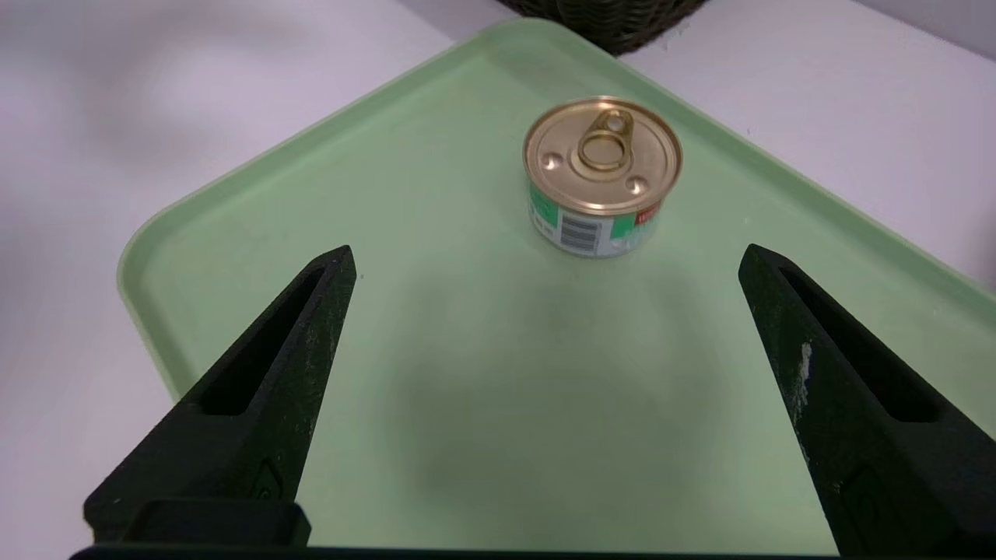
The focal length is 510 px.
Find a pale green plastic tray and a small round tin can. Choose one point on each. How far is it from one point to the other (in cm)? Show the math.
Pale green plastic tray: pixel (555, 417), depth ≈ 19.4 cm
Small round tin can: pixel (603, 148), depth ≈ 21.8 cm
Offset across the image ≈ 11.2 cm
Depth offset = 21.8 - 19.4 = 2.4 cm
Distance = √(offset across the image² + depth offset²) = √(11.2² + 2.4²) = 11.5 cm
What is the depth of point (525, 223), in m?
0.24
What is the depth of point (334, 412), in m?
0.20
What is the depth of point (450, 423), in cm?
19.5
